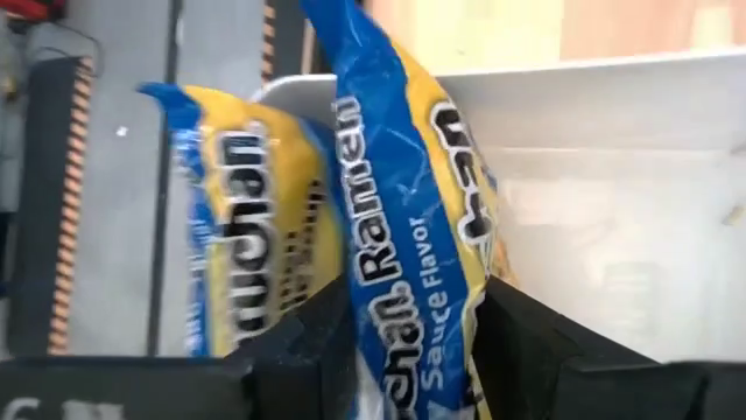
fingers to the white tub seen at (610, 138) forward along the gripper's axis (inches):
2.0
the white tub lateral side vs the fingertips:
right
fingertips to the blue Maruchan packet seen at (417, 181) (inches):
1.5
